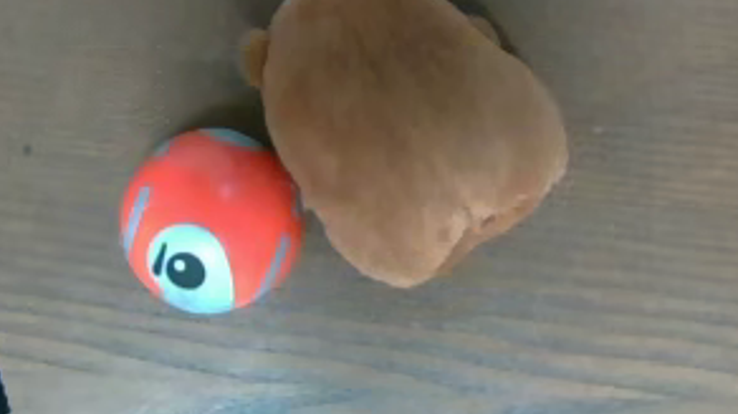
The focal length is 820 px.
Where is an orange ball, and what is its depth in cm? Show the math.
Pixel: (211, 213)
Edges: (212, 130), (212, 311)
Size in the image = 311 - 130 = 181 px
Real size ≈ 5.6 cm
Depth = focal length × real size / size in the image = 820 × 5.6 / 181 = 25.4 cm
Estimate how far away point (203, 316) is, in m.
0.293
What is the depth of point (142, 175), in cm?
26.0
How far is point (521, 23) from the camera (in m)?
0.323
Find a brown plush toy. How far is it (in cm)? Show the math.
Pixel: (413, 122)
Edges: (294, 177), (496, 43)
Size in the image = √((496 - 294)² + (177 - 43)²) = 242 px
Real size ≈ 7.2 cm
Depth = focal length × real size / size in the image = 820 × 7.2 / 242 = 24.4 cm
